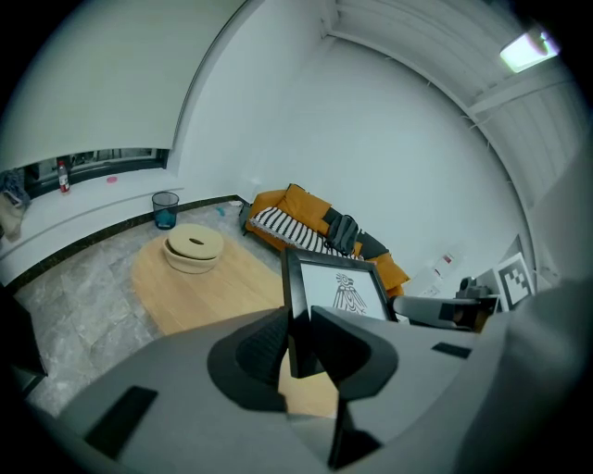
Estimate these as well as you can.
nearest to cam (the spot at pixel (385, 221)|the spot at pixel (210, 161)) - The spot at pixel (210, 161).
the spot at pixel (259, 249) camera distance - 1.43 metres.
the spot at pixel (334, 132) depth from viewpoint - 1.32 metres.
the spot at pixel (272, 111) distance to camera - 1.33 metres.
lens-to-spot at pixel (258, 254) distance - 1.36 metres.
